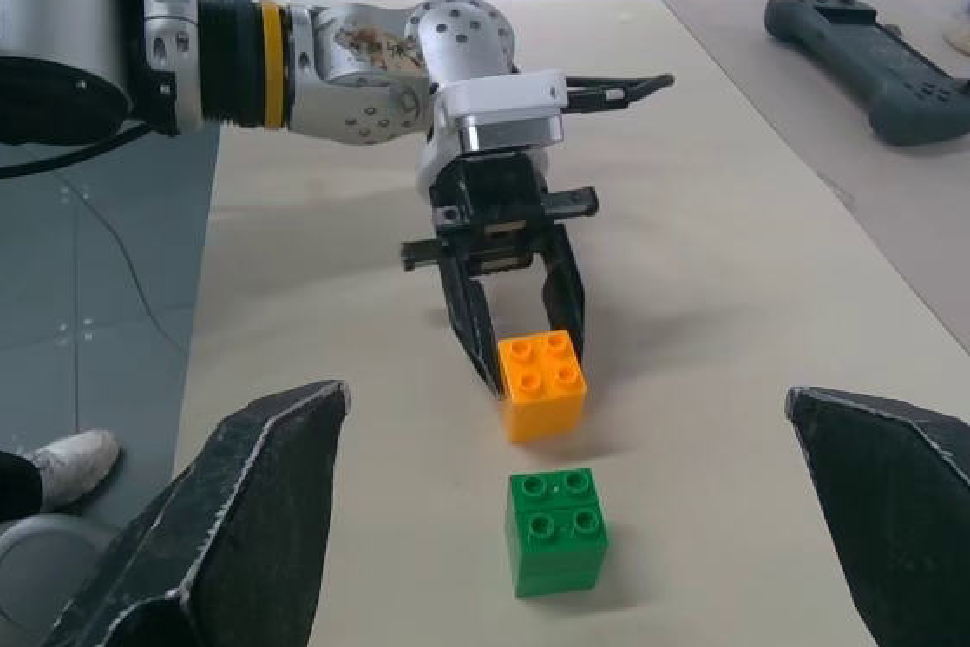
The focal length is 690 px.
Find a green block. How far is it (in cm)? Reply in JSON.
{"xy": [554, 516], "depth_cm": 23.5}
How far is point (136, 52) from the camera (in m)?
0.288
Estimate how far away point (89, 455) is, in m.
1.068
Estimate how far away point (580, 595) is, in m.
0.256
